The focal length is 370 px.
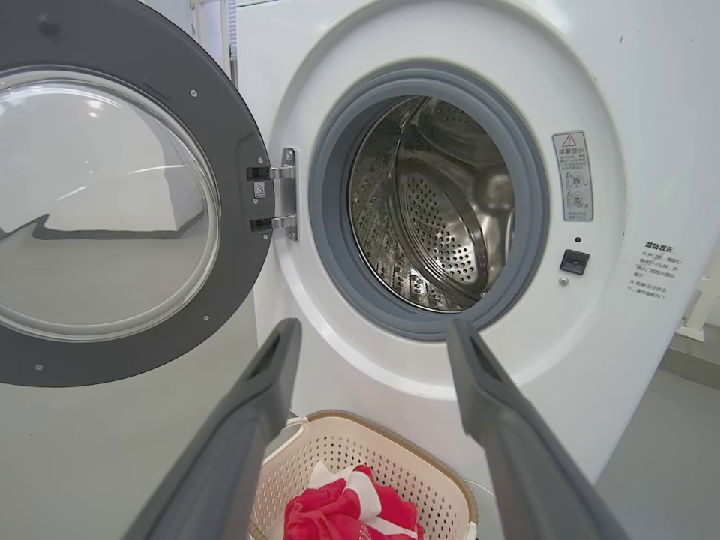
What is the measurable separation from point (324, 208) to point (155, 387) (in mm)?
583

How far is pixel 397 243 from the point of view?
0.789m

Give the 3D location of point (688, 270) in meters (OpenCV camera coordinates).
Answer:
(0.261, 0.000, 0.286)

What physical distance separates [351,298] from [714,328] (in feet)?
3.738

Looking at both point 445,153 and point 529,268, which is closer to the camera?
point 529,268

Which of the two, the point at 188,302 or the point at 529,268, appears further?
the point at 188,302

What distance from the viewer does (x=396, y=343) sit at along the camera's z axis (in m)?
0.523

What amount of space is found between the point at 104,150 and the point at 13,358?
0.820 feet

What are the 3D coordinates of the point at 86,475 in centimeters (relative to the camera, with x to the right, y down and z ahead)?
(-45.4, 34.1, 59.3)

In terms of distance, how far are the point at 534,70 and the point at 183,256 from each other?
0.416 metres

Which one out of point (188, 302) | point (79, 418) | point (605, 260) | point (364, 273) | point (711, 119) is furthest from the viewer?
point (79, 418)

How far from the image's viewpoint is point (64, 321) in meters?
0.387

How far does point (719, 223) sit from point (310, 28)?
1.462 feet

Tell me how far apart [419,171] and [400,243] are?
0.504ft

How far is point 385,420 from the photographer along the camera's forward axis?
556 mm

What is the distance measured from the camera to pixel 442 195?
29.81 inches

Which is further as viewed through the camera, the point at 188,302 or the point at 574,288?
the point at 188,302

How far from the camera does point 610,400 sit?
0.350 meters

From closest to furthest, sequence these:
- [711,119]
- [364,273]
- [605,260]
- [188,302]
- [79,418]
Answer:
[711,119]
[605,260]
[188,302]
[364,273]
[79,418]

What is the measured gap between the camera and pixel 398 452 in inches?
21.27

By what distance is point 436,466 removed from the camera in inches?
19.85

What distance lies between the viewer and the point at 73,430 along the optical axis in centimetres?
67.5

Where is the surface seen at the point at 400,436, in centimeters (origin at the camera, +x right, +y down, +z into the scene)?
(5.8, 24.4, 54.3)
